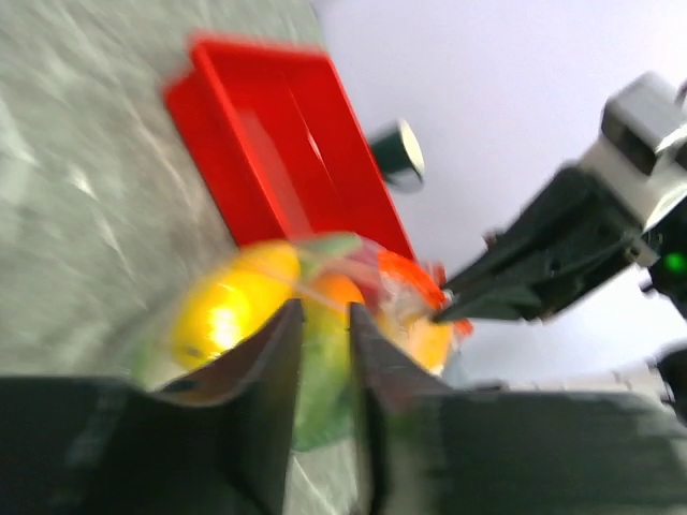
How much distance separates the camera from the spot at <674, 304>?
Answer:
About 328 millimetres.
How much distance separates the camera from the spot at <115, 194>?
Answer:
About 343 millimetres.
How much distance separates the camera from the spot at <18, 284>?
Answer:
About 268 millimetres.
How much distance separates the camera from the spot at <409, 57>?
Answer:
About 800 millimetres.
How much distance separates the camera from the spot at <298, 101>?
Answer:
About 626 millimetres.
